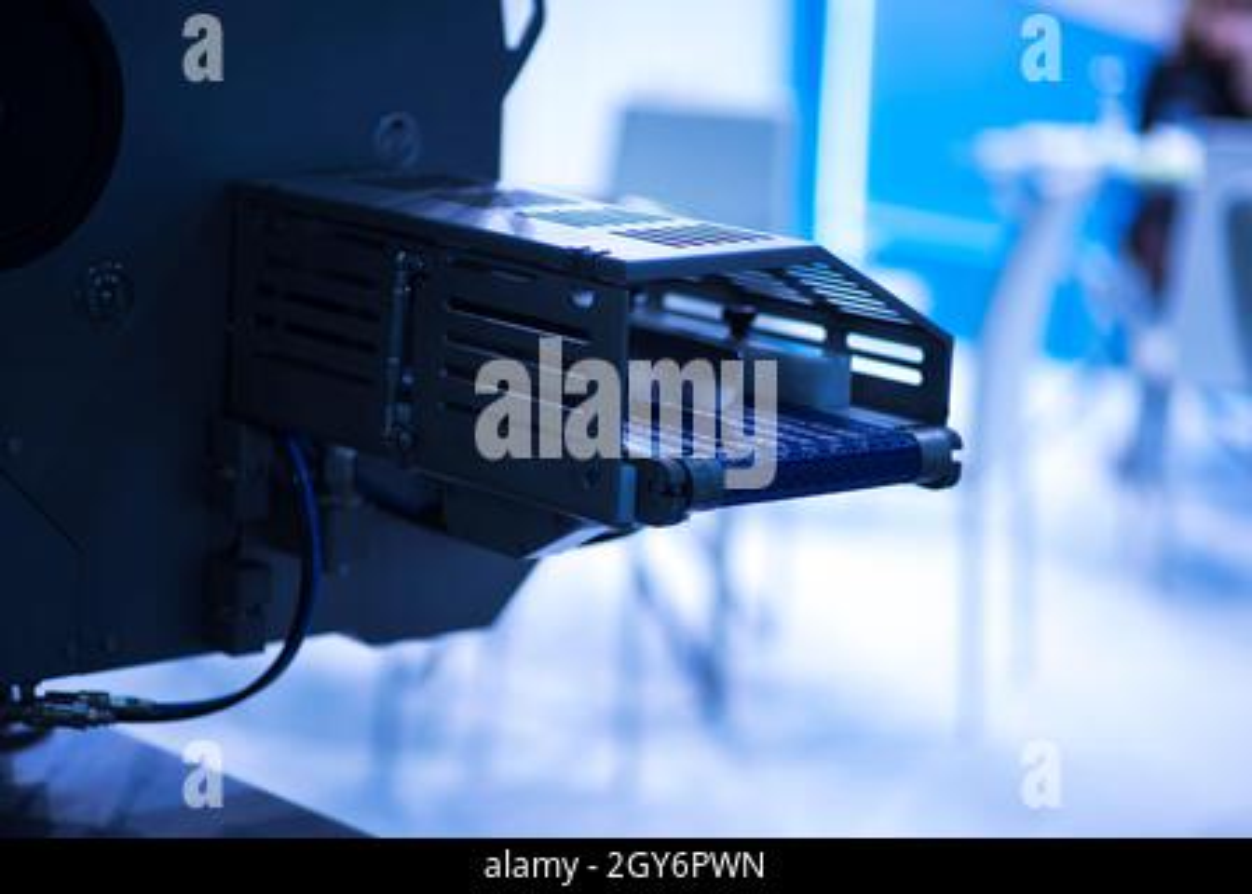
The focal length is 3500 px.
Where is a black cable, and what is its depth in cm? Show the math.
Position in the image: (194, 711)
Edge pixels: (32, 727), (319, 548)
Span in the image = sqrt((319 - 32)^2 + (727 - 548)^2) = 338 px
Physical span: about 25.0 cm
Distance from the camera = focal length * physical span / span in the image = 3500 * 25.0 / 338 = 258.9 cm
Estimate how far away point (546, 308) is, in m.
2.387
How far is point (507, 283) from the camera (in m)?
2.422
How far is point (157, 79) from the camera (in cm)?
251.4
